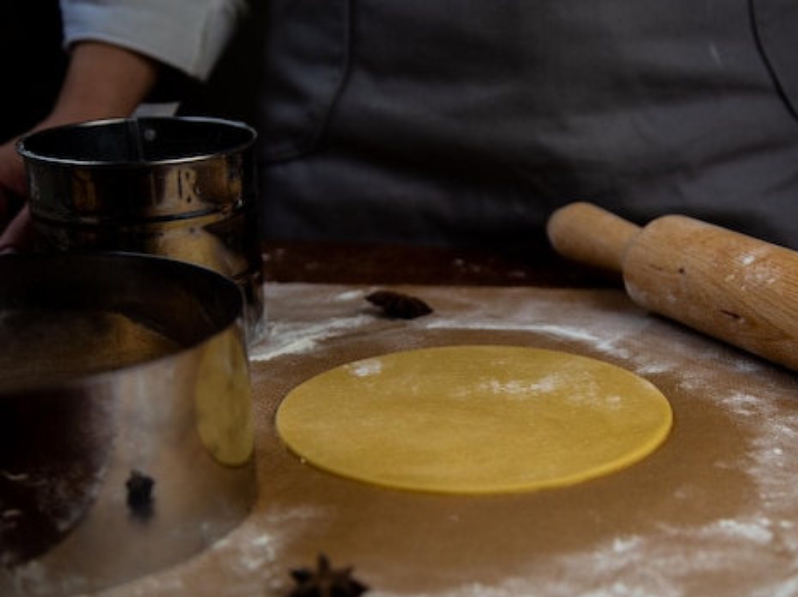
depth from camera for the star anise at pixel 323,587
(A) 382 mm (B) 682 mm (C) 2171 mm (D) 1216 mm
(B)

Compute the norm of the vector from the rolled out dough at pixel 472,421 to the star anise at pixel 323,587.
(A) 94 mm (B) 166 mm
(B)

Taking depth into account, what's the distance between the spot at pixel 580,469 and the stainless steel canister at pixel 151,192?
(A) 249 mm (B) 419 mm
(A)

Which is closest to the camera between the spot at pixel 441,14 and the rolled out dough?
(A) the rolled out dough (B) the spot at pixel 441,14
(A)

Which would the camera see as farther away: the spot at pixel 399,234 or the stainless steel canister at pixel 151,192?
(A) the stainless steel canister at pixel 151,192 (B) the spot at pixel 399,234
(B)

